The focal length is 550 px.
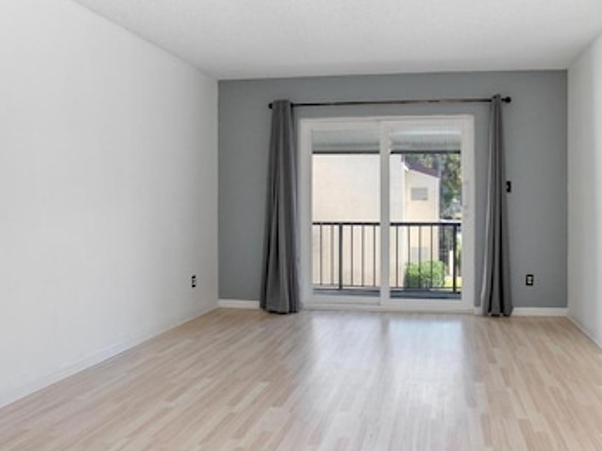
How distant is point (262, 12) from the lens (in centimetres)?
378

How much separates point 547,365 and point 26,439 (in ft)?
9.87

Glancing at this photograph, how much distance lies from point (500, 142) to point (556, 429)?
126 inches

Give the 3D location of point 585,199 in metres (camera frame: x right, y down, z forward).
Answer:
(2.41, -0.22, 4.39)

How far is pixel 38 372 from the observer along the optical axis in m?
3.47

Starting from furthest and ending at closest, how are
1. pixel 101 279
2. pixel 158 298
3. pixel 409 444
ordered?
pixel 158 298, pixel 101 279, pixel 409 444

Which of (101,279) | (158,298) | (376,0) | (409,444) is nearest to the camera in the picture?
(409,444)

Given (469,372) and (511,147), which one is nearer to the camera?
(469,372)

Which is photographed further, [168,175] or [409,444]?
[168,175]

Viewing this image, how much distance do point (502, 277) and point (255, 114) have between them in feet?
9.86

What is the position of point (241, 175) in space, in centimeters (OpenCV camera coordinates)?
(-60, -53, 591)

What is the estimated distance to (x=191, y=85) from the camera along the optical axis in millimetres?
5364

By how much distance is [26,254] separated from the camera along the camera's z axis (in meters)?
3.38

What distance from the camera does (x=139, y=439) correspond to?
2.68m

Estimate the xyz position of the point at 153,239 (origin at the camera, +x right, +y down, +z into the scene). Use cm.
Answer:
(-118, 11, 473)

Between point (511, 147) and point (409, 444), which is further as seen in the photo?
point (511, 147)

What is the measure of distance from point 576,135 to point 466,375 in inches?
103

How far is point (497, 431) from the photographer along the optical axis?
8.32ft

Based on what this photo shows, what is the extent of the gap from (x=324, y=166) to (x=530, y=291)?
8.03 feet

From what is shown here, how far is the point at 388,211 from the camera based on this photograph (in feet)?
18.4

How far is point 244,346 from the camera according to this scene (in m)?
4.34

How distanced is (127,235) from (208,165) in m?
1.57

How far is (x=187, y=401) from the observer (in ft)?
10.3
